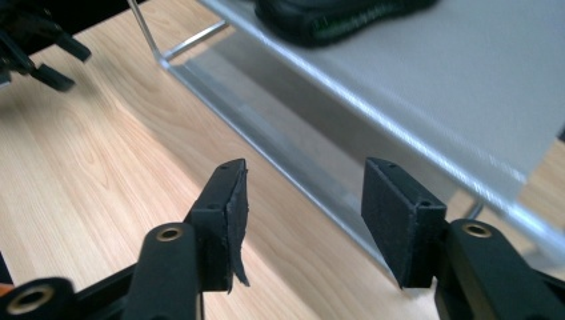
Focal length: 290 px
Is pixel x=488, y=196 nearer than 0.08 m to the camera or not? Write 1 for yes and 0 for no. 0
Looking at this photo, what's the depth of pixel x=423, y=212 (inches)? 2.8
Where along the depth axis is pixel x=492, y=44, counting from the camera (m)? 0.207
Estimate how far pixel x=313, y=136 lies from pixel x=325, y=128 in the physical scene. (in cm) 2.2
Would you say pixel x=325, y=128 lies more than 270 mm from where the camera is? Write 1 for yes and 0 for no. 1
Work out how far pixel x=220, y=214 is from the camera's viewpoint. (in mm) 70
